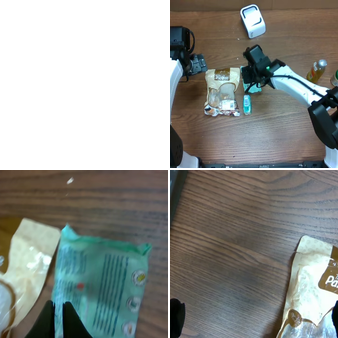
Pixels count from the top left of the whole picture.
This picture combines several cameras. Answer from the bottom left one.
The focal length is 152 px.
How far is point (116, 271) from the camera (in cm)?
11.2
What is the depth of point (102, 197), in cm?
14.8
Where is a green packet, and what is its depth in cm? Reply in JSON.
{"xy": [102, 286], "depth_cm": 11.7}
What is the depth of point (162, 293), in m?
0.129
